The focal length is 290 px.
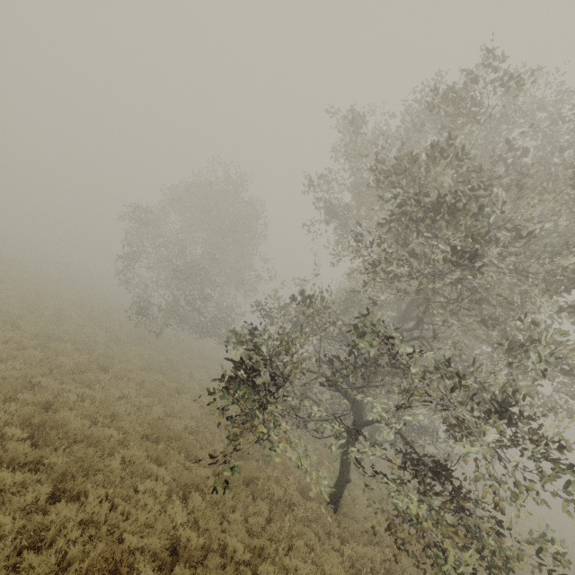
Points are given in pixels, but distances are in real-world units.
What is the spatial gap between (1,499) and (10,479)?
324mm

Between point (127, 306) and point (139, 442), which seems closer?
point (139, 442)

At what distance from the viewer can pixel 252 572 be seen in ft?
20.5

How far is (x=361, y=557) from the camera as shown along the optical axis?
8.13 metres

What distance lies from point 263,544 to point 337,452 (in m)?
11.9

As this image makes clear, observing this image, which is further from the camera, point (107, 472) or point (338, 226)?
point (338, 226)

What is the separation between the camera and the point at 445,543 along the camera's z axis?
6000mm

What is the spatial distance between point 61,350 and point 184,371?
24.0 feet

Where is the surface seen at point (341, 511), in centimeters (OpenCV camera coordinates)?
(189, 778, 998)

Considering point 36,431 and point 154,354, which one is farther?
point 154,354

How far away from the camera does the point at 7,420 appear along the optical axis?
7.05m

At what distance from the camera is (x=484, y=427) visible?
4.12m

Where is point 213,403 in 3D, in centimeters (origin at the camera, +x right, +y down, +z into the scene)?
(-176, 277, 684)

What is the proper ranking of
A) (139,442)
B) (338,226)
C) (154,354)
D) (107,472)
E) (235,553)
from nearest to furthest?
(235,553)
(107,472)
(139,442)
(338,226)
(154,354)

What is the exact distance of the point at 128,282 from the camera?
84.0 feet

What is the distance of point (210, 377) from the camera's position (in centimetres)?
2017

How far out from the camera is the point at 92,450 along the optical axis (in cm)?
693

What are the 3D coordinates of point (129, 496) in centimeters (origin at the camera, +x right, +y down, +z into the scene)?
(-358, 474, 653)

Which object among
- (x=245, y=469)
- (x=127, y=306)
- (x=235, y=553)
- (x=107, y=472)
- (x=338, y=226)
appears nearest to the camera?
(x=235, y=553)

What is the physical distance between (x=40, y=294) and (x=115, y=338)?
9259mm

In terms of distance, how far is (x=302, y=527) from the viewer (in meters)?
8.05

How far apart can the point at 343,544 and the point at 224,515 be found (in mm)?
4240

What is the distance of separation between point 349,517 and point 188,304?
17.7 m
